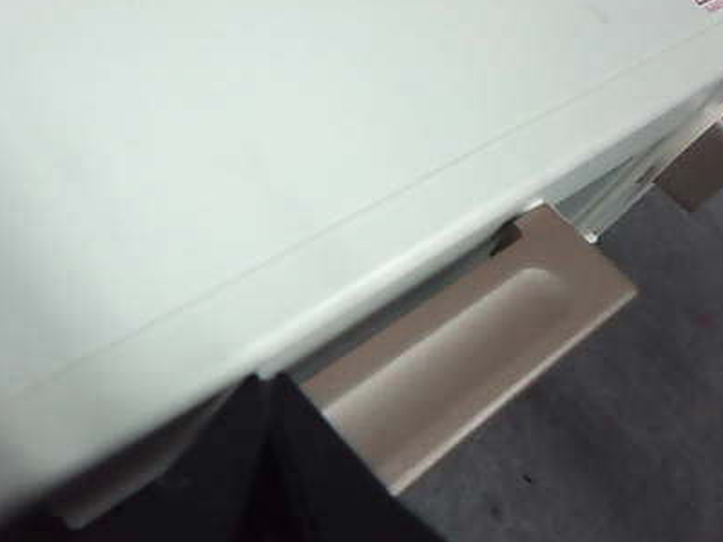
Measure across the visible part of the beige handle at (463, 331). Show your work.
True size ≈ 2.1 cm
Endpoints: (434, 296), (514, 392)
Apparent size = √((514 - 434)² + (392 - 296)²) = 125 px
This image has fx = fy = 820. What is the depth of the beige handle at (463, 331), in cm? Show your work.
Distance from the camera = focal length · true size / apparent size = 820 · 2.1 / 125 = 13.8 cm
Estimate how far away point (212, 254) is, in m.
0.126
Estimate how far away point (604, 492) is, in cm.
36.0
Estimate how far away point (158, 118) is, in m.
0.139
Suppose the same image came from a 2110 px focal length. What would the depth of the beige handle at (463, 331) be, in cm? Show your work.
Distance from the camera = focal length · true size / apparent size = 2110 · 2.1 / 125 = 35.4 cm
